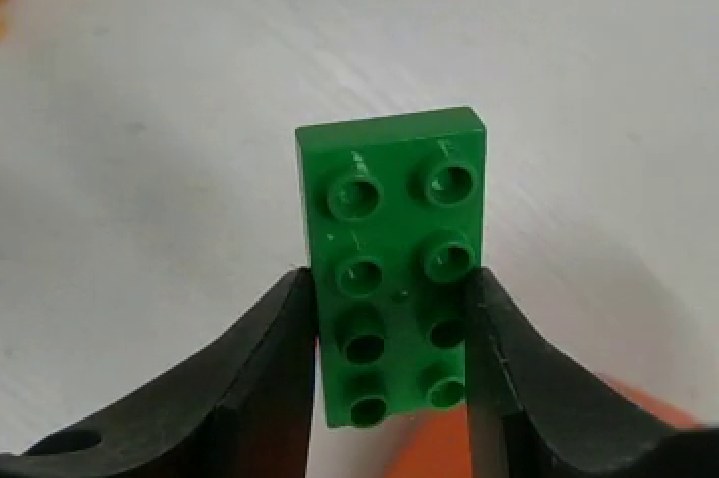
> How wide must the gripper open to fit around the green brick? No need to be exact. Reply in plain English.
Somewhere near 30 mm.
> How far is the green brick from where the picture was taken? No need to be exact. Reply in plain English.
It's about 142 mm away.
